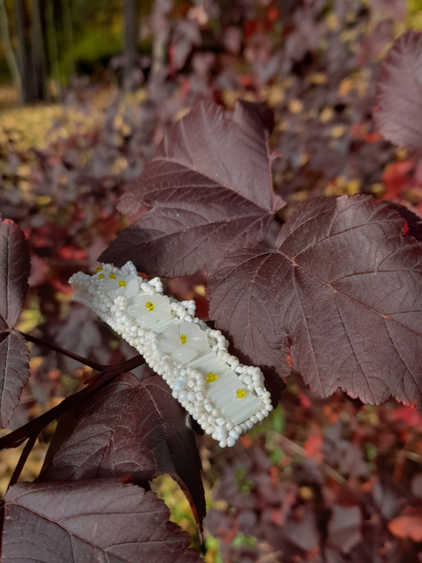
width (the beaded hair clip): 21mm
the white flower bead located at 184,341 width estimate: 14mm
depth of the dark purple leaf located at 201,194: 187mm
